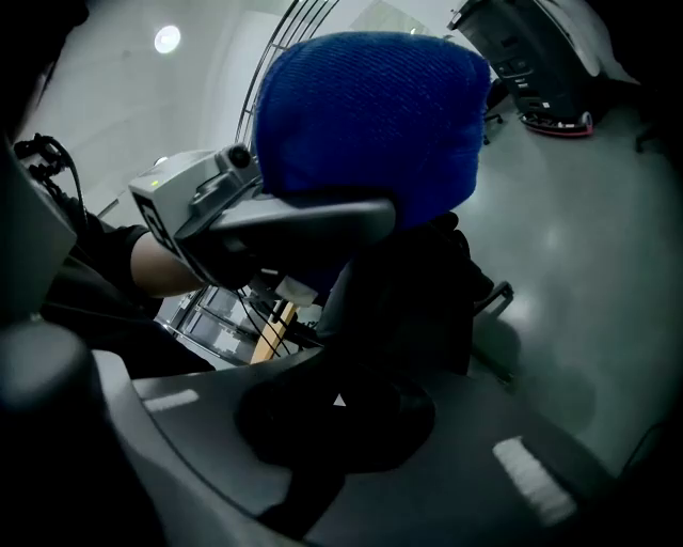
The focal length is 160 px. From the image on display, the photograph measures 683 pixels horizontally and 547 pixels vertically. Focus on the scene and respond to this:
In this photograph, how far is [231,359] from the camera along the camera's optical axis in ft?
10.285

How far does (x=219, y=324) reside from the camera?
11.052ft

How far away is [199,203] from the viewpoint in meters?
0.093

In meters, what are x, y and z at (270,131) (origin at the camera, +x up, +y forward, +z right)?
(0.068, 0.064, -0.037)

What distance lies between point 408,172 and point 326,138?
0.138 feet

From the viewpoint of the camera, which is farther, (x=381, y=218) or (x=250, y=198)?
(x=250, y=198)

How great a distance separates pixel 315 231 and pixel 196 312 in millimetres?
4962

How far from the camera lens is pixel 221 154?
0.103 meters

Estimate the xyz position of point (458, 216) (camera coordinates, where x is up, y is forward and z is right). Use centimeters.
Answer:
(39.3, 109.3, 92.3)

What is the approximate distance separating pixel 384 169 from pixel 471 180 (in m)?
0.051

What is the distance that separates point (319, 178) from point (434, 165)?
59 mm

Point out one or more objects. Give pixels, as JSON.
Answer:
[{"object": "armrest stem", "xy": [347, 305]}]

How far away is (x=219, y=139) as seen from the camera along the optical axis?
289.5cm

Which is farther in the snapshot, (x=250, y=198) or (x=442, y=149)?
(x=250, y=198)

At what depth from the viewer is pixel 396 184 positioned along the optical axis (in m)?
0.074

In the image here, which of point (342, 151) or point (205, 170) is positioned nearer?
point (342, 151)

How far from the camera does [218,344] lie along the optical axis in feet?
10.297

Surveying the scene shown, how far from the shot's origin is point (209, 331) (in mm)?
3164
